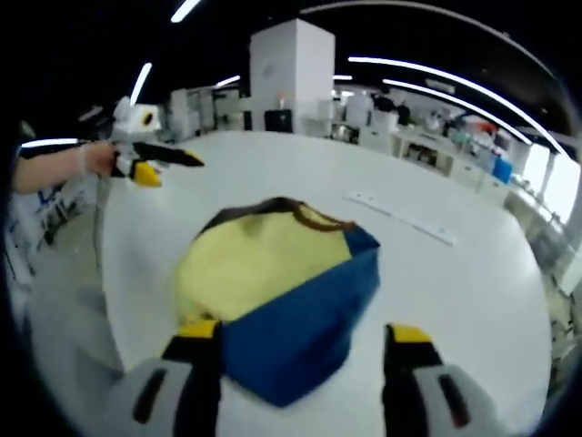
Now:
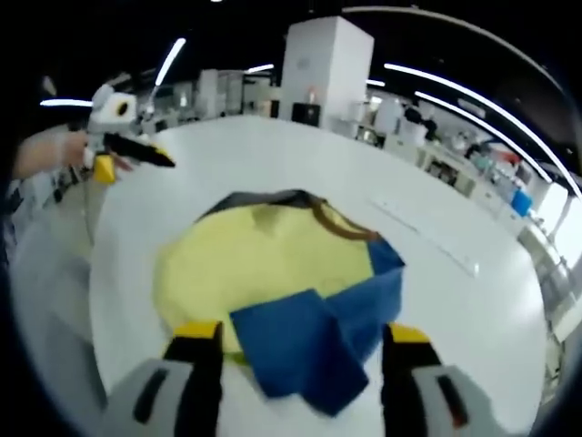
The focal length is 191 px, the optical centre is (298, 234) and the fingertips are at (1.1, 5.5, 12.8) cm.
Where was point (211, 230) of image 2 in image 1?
[209, 246]
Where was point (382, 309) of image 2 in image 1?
[361, 284]
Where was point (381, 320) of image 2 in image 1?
[362, 297]
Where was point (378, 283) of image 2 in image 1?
[356, 264]
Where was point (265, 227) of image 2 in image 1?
[254, 235]
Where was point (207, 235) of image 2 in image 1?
[207, 250]
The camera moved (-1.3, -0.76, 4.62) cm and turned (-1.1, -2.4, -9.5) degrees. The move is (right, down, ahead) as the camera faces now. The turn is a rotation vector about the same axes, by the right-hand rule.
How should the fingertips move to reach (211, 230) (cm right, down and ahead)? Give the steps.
Match in image 1: (209, 246)
Lens distortion: small
Corrected for the turn = (209, 246) rotated by (1.1, 2.4, 9.5) degrees = (218, 228)
Shift in x = 218 − 211 = 7 px, too small to triangulate
Estimated depth ≈ 19.5 cm
Right of the camera ≈ -9.7 cm
Down from the camera ≈ -0.4 cm
Offset = (right, down, depth) − fingertips = (-9.7, -0.4, 19.5) − (1.1, 5.5, 12.8) = (-10.8, -5.9, 6.7) cm
Between the fingers? no
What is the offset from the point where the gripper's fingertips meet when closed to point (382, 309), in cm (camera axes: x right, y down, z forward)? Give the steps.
Match in image 1: (361, 284)
Lens distortion: too large to triangulate
Estimated depth ≈ 19.2 cm
Right of the camera ≈ 9.5 cm
Down from the camera ≈ 8.6 cm
Offset = (right, down, depth) − fingertips = (9.5, 8.6, 19.2) − (1.1, 5.5, 12.8) = (8.4, 3.1, 6.4) cm
Between the fingers? no
